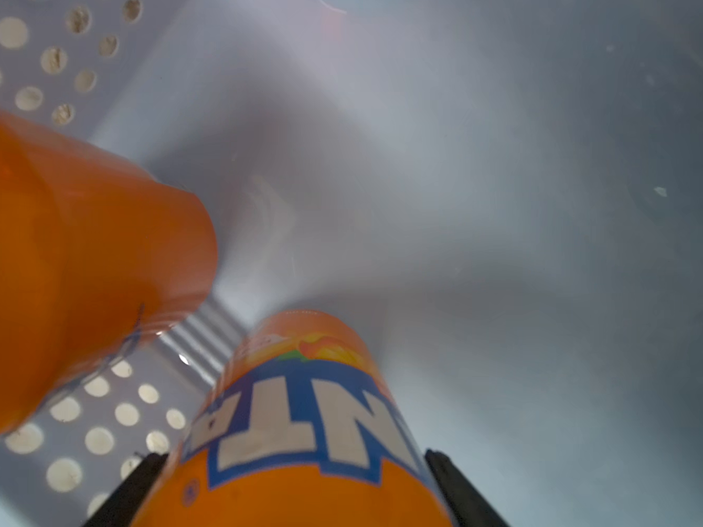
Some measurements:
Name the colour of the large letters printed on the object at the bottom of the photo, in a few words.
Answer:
White
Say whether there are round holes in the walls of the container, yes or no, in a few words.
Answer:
Yes, there are.
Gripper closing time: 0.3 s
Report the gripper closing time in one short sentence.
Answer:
The gripper closing time is 0.3 s.
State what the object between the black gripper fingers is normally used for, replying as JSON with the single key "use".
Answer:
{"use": "holding a drink"}
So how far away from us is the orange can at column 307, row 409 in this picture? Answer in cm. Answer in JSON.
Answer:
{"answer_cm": 7.3}
